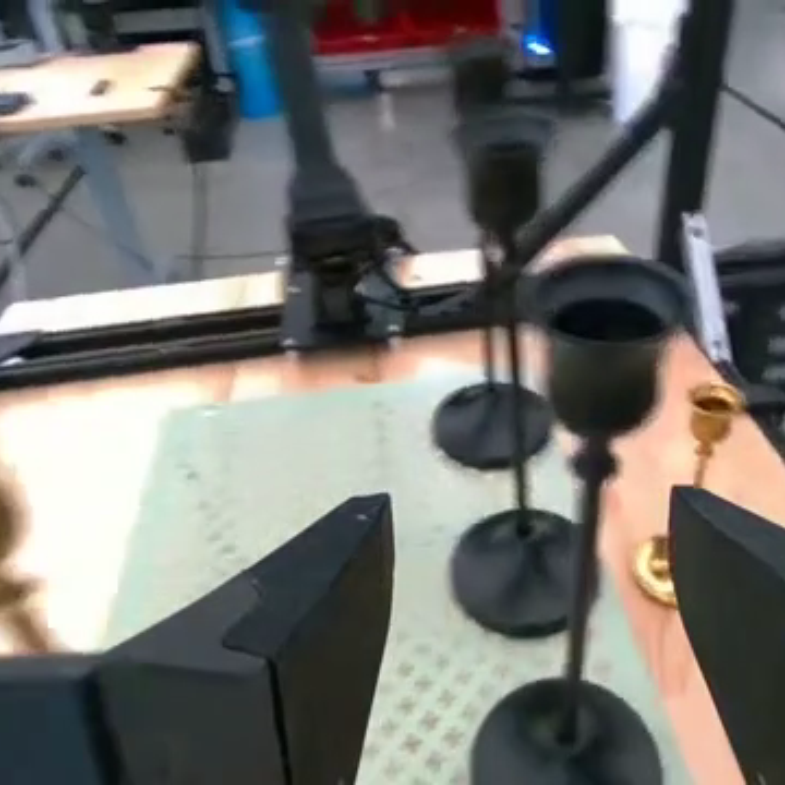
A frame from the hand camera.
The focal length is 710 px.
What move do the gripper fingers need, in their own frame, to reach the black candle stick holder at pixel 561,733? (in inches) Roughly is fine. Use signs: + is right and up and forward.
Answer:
(+1, -5, +4)
